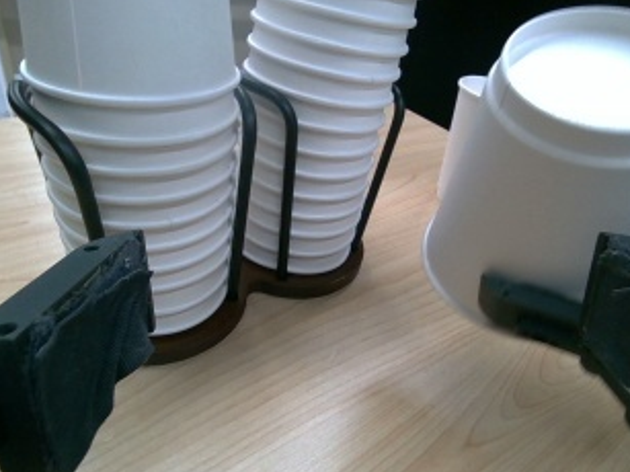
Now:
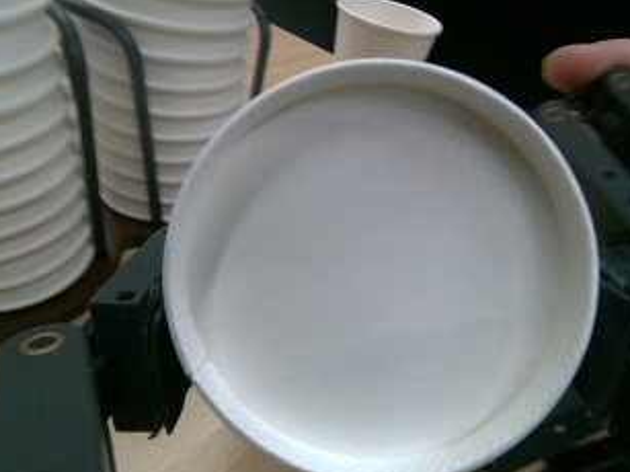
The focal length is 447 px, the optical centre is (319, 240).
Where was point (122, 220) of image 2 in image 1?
[251, 267]
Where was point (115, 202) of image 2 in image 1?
[250, 250]
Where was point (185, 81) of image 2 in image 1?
[328, 148]
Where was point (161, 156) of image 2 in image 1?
[296, 212]
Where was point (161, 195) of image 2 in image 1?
[290, 247]
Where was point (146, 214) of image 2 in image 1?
[273, 263]
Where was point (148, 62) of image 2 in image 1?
[302, 131]
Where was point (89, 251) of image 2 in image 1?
[224, 290]
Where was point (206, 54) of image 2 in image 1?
[349, 126]
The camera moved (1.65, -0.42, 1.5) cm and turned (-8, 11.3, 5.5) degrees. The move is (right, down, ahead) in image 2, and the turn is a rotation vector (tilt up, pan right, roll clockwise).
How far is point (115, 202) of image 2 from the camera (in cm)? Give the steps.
Match in image 1: (250, 250)
Lens distortion: small
Corrected for the turn = (250, 250) rotated by (8, -11.3, -5.5) degrees = (153, 198)
Shift in x = 153 - 115 = 38 px
Pixels from centre = 153 - 319 = -166 px
Depth = (focal length * move right - pixels from centre * move ahead) / shift = (447 * 1.65 - (-166) * 1.5) / 38 = (737.55 - (-249)) / 38 = 986.55 / 38 = 26.0 cm
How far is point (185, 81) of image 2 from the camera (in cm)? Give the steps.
Match in image 1: (328, 148)
Lens distortion: small
Corrected for the turn = (328, 148) rotated by (8, -11.3, -5.5) degrees = (225, 82)
Shift in x = 225 - 185 = 40 px
Pixels from centre = 225 - 319 = -94 px
Depth = (focal length * move right - pixels from centre * move ahead) / shift = (447 * 1.65 - (-94) * 1.5) / 40 = (737.55 - (-141)) / 40 = 878.55 / 40 = 22.0 cm
